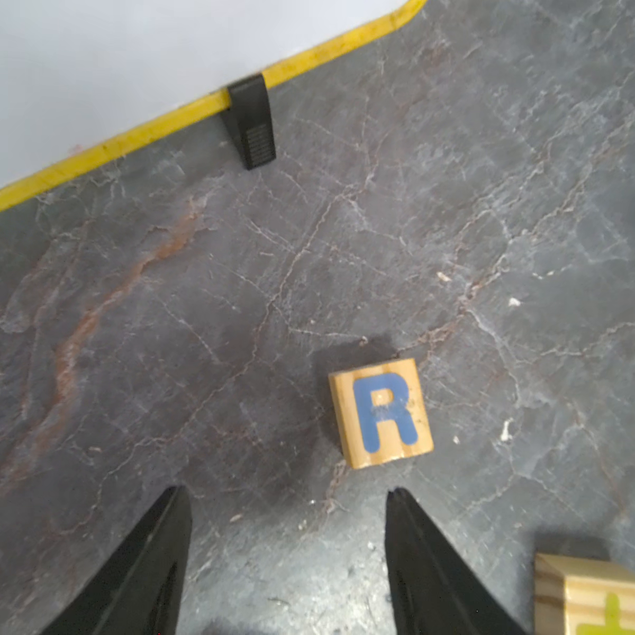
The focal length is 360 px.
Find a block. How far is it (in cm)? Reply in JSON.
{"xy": [375, 393], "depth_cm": 12.2}
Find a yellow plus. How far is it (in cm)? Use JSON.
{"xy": [612, 609], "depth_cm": 11.6}
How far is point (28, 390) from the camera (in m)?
0.131
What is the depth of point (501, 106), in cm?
15.6
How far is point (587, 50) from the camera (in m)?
0.161
